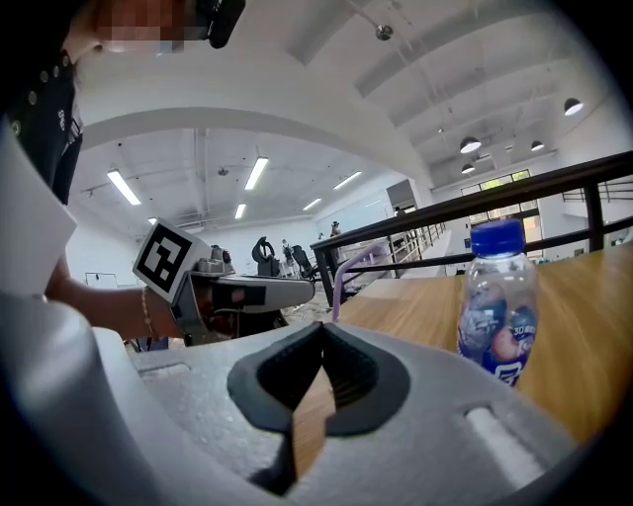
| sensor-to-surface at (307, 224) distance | 7.33 m |
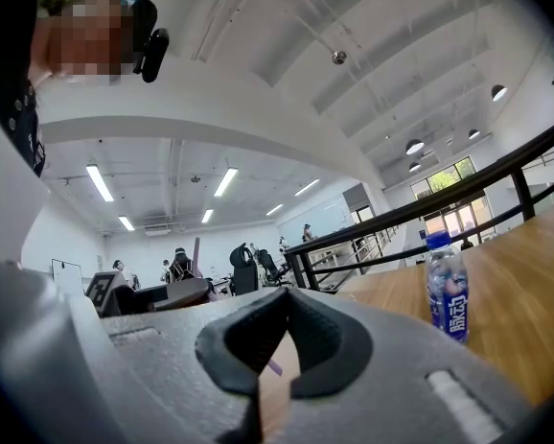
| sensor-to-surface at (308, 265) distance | 1.18 m |
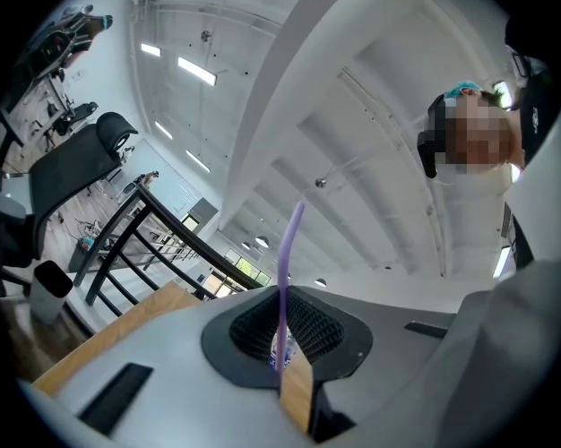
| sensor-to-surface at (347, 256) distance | 5.48 m |
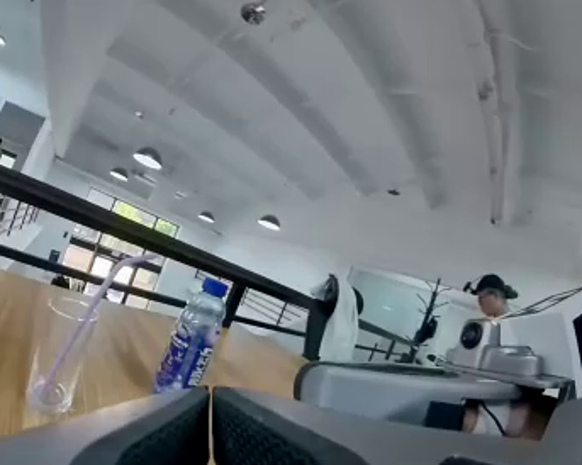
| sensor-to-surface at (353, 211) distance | 7.01 m |
